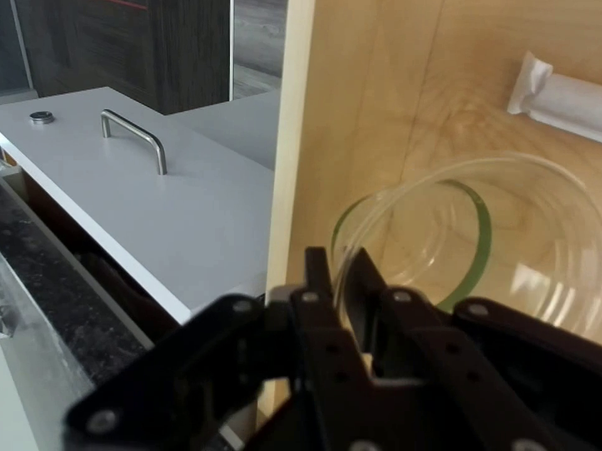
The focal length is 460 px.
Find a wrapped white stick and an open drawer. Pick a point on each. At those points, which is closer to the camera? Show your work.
Wrapped white stick: pixel (589, 106), depth ≈ 16.7 cm
Open drawer: pixel (177, 213), depth ≈ 35.0 cm
Compare the depths: 16.7 < 35.0
Closer to the camera: wrapped white stick
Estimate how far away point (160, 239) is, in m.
0.319
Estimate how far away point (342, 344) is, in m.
0.098
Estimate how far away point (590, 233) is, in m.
0.187
